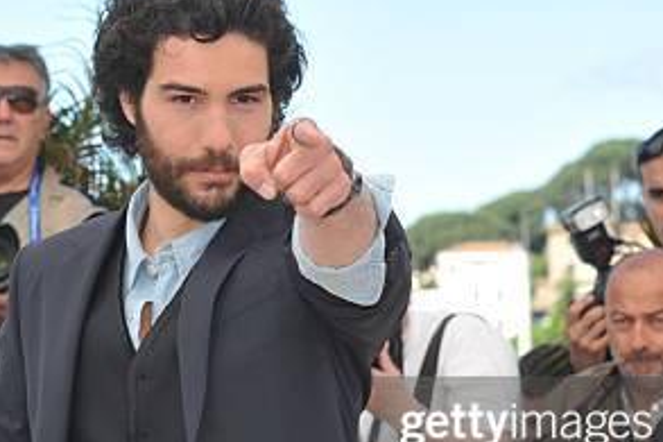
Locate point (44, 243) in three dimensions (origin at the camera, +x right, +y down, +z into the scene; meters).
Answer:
(-0.33, 0.03, 2.33)

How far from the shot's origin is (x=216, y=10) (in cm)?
220

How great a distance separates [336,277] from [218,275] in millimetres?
188

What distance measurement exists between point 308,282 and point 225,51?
0.96 feet

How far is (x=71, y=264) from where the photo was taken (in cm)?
227

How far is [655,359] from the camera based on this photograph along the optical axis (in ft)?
14.2

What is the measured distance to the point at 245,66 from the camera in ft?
7.11

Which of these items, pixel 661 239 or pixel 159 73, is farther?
pixel 661 239

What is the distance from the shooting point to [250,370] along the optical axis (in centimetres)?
209

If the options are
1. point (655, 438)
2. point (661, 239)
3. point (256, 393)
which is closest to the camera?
point (256, 393)

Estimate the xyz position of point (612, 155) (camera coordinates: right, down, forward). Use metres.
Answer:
(9.64, -2.25, 70.57)

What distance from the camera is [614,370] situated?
429 cm

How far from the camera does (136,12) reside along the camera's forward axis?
2.29 metres

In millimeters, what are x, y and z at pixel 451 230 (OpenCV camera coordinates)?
(4160, 318, 70946)

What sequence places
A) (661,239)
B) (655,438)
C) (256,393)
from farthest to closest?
1. (661,239)
2. (655,438)
3. (256,393)

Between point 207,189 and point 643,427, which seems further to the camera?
point 643,427

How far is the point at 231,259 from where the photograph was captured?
2.16 meters

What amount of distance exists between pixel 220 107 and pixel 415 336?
2372 mm

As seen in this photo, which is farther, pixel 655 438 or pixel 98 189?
pixel 98 189

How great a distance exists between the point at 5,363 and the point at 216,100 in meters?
0.42

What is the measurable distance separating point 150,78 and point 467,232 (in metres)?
65.2

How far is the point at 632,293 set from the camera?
4477 mm

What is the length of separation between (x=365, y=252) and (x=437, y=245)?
198ft
